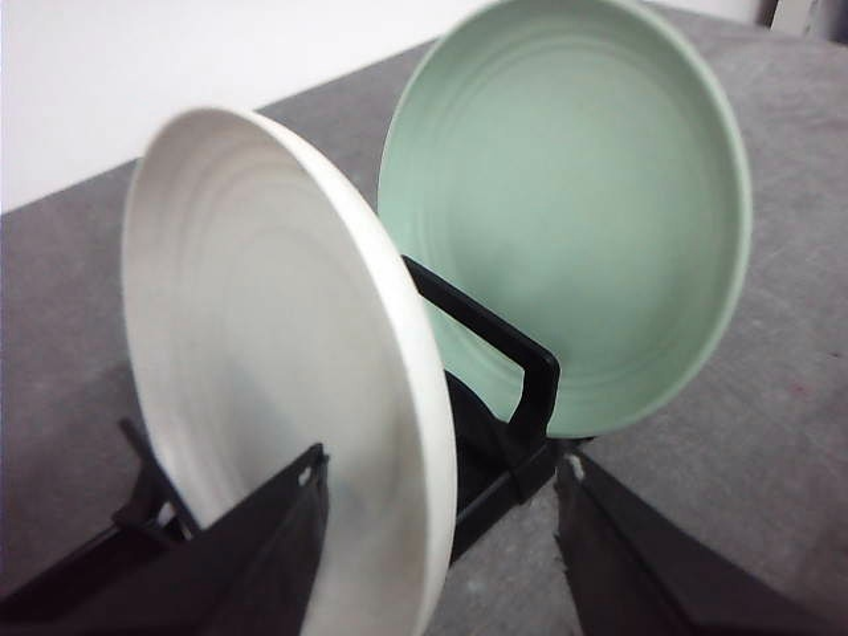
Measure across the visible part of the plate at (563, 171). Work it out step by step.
Real size ≈ 18.8 cm
Edge pixels: (452, 32), (710, 352)
Size in the image = sqrt((710 - 452)^2 + (352 - 32)^2) = 411 px
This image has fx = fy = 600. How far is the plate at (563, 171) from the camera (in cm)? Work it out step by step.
Distance = focal length * real size / size in the image = 600 * 18.8 / 411 = 27.4 cm
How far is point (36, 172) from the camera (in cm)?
51.3
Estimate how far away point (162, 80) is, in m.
0.542
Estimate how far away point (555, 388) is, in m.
0.266
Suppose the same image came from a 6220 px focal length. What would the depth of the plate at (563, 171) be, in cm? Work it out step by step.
Distance = focal length * real size / size in the image = 6220 * 18.8 / 411 = 284.5 cm
